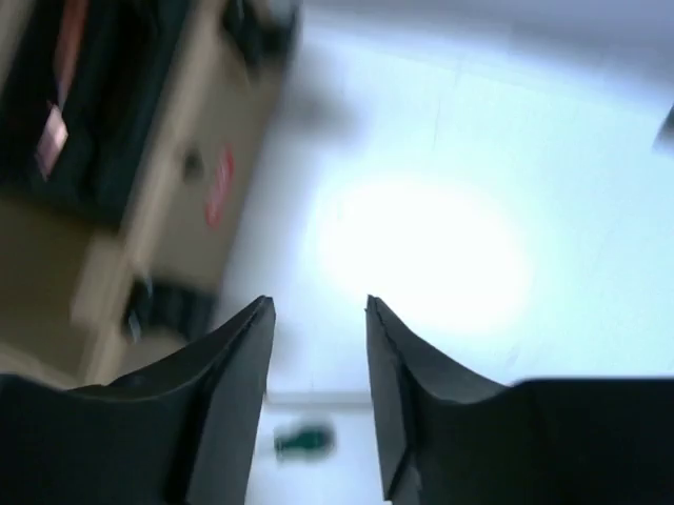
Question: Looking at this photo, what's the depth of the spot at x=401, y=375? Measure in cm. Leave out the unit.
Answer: 8.0

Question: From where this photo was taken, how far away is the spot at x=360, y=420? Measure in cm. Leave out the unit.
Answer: 42.9

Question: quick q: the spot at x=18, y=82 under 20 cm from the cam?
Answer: No.

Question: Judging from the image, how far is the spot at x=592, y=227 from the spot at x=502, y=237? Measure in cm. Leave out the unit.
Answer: 8.3

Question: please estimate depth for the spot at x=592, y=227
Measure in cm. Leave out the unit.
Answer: 39.6

